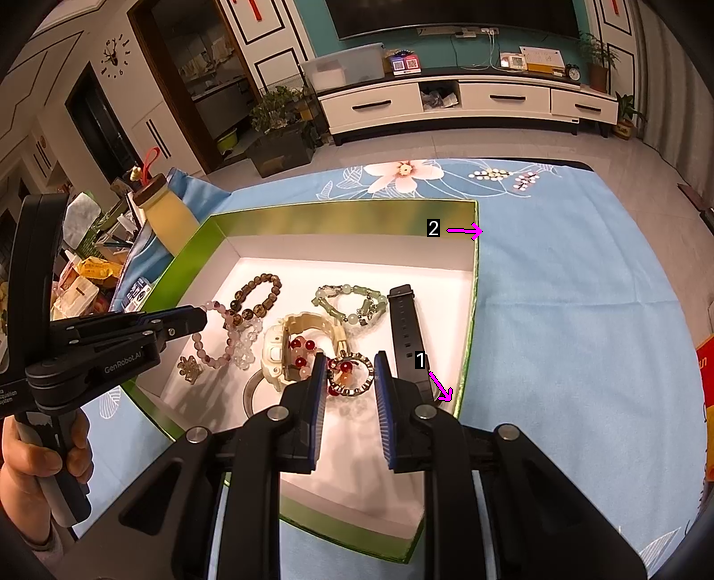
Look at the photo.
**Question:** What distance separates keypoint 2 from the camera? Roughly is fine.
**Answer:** Approx. 25 centimetres.

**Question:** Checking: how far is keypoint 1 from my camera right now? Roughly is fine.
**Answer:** Approx. 16 centimetres.

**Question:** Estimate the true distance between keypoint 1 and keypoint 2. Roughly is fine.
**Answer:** Approx. 17 centimetres.

